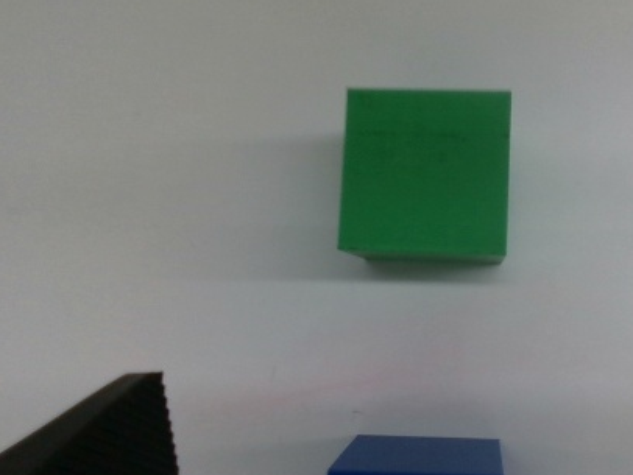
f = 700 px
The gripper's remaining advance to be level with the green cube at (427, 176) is 93 mm.
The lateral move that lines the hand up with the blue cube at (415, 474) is 7 mm left.
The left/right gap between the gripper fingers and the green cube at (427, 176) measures 4 mm left.
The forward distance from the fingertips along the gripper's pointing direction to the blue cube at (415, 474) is 59 mm.
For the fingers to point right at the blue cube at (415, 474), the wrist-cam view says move down.
